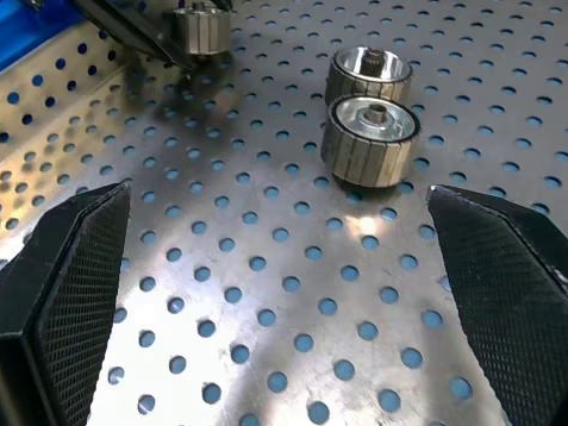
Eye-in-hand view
So how far away from us is the metal roller at <370, 131> in this picture in meters? Tell me briefly. About 0.173 m from the camera.
With the gripper opened to 0.05 m, will the metal roller at <370, 131> fit between the fingers? Yes.
